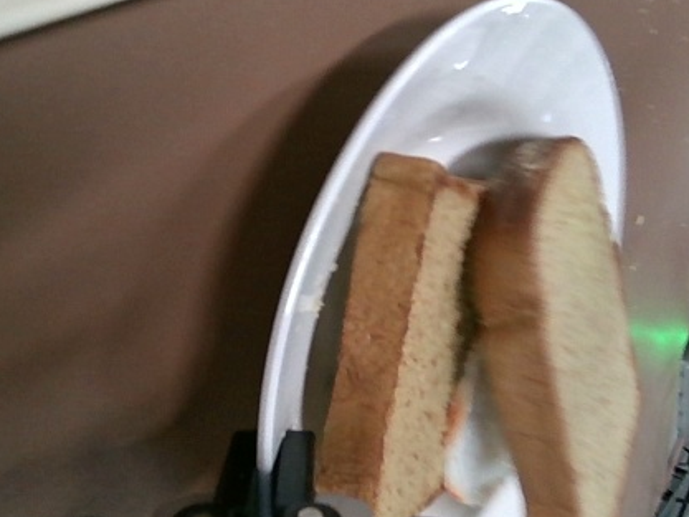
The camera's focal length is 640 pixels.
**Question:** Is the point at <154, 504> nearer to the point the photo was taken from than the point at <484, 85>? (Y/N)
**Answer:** Y

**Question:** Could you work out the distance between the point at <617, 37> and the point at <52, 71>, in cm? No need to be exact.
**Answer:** 31 cm

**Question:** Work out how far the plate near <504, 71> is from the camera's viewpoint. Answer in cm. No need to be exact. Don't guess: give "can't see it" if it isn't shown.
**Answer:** 20 cm

